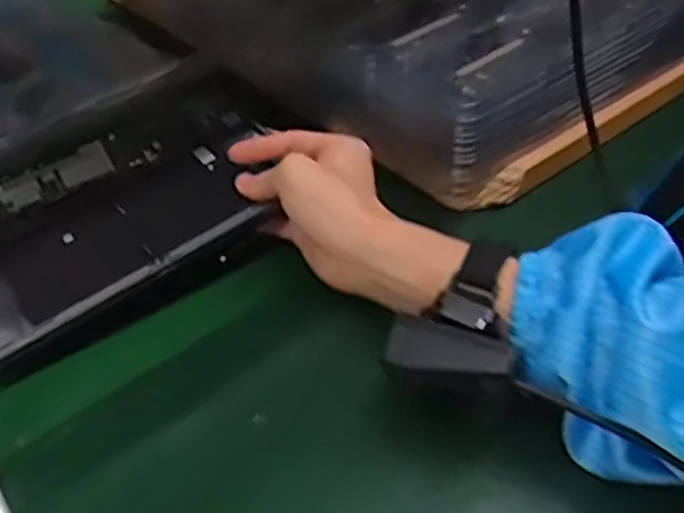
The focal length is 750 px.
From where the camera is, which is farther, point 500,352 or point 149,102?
point 149,102

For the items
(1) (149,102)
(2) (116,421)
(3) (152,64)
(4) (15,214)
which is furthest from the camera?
(3) (152,64)

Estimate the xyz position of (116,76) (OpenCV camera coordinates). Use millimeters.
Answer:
(-199, -159, 646)

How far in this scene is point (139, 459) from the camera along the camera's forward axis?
1.324 ft

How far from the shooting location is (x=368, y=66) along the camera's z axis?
0.54 metres

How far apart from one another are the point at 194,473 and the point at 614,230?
0.26 m

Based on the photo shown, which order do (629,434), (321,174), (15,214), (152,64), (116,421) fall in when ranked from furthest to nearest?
(152,64)
(15,214)
(321,174)
(116,421)
(629,434)

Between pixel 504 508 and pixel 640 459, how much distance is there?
71 millimetres

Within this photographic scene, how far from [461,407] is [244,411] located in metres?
0.12

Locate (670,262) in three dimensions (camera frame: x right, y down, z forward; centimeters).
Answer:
(17.3, 0.3, 40.2)

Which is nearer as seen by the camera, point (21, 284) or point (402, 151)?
point (21, 284)

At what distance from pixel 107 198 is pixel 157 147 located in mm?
61

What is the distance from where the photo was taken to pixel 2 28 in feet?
2.56

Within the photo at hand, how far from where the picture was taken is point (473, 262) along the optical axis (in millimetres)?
429

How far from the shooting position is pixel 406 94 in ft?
1.75

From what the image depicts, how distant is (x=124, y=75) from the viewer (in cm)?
64.6

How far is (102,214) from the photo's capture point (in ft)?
1.70

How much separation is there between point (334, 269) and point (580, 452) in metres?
0.17

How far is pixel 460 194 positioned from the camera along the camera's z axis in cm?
54.0

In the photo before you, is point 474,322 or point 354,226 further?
point 354,226

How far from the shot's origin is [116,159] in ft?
1.82

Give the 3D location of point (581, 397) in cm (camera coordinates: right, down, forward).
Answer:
(11.8, 6.9, 37.8)

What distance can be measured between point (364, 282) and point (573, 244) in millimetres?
123
